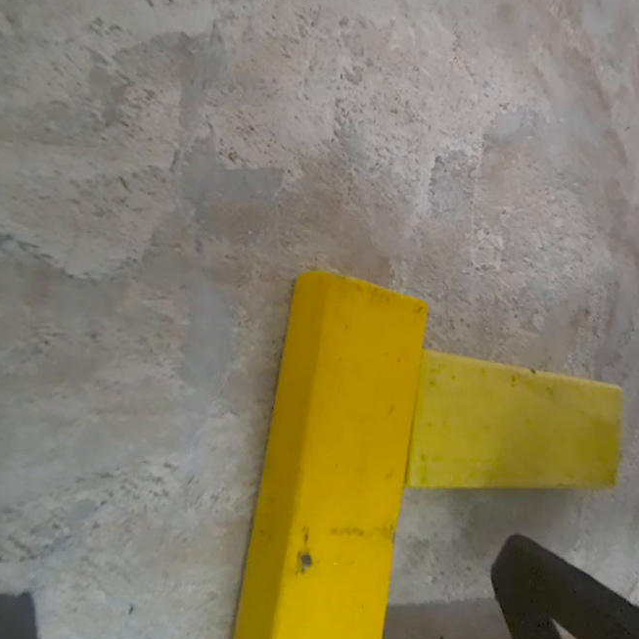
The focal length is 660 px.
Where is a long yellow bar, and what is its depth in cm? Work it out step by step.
Position in the image: (317, 573)
Edge pixels: (254, 518), (393, 542)
Size in the image = sqrt((393 - 254)**2 + (542 - 518)**2) = 141 px
Actual size ~ 3.0 cm
Distance from the camera = focal length * actual size / size in the image = 660 * 3.0 / 141 = 14.0 cm
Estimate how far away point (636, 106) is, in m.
0.236
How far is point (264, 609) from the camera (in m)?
0.125
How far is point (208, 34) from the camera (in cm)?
13.2
